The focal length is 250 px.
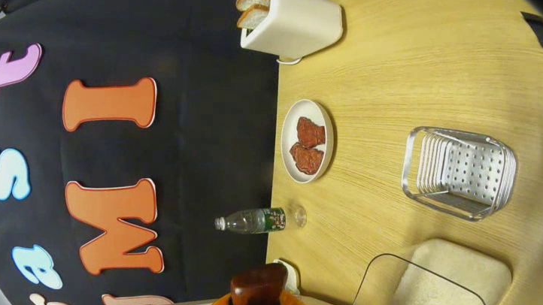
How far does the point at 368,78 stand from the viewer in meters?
0.382

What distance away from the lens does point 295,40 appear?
1.422ft

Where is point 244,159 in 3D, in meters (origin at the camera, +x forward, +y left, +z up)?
(0.749, 0.083, -0.025)

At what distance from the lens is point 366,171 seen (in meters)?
0.395

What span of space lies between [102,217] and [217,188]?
1.267ft

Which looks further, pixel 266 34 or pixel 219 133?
pixel 219 133

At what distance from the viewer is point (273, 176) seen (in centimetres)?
78.6

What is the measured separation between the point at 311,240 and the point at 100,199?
62.1cm

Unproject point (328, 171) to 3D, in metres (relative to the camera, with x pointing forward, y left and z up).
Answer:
(0.504, -0.122, -0.044)

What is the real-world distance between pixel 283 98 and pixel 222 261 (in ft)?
2.127

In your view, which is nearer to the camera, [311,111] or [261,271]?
[261,271]

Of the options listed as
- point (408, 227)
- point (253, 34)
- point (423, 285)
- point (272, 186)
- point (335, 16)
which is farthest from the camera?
point (272, 186)

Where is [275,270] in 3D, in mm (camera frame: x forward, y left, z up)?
(106, -3, -66)

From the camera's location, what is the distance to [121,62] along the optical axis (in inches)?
22.77

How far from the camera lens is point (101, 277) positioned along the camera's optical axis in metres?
0.567

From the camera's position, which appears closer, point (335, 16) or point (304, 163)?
point (335, 16)

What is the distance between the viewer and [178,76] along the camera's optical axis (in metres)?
0.651

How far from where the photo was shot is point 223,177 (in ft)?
2.384

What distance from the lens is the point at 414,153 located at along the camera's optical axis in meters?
0.298

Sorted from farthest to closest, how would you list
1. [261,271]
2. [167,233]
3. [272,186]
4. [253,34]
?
[272,186]
[167,233]
[253,34]
[261,271]

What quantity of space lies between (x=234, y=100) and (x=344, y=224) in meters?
0.511

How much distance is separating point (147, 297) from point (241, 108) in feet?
2.728

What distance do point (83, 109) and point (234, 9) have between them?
607mm
